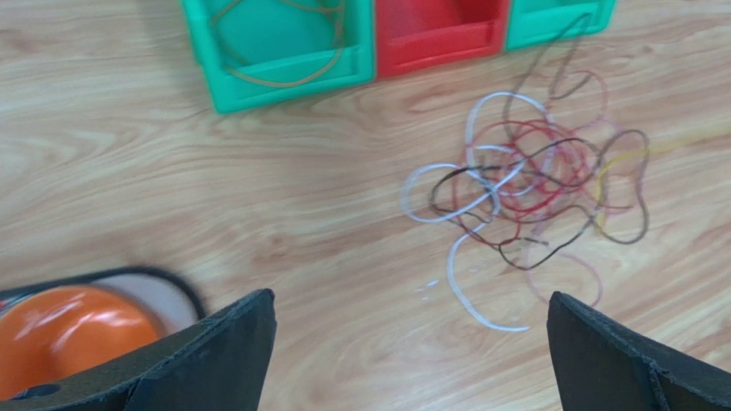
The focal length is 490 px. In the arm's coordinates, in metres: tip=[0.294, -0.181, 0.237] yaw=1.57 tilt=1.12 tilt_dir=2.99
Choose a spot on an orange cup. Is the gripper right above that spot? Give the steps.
Orange cup: pixel (71, 326)
Where the gripper would land: (321, 335)
Offset right in the picture ≈ -0.136 m
Offset up in the picture ≈ -0.003 m
Picture right, in the arm's axes = (cos(yaw), sin(yaw)) = (cos(1.57), sin(1.57)) = (0.001, 1.000)
Picture up, in the arm's axes = (-sin(yaw), cos(yaw)) = (-1.000, 0.001)
Move = offset right · picture right + offset up · picture up = -0.136 · (0.001, 1.000) + (-0.003) · (-1.000, 0.001) = (0.003, -0.136) m
Goal = tip + move = (0.294, -0.181) + (0.003, -0.136) = (0.297, -0.317) m
Distance to move = √(0.003² + (-0.136)²) = 0.136 m
Lined up (within 0.02 m)? 0.136 ≥ 0.02, so no
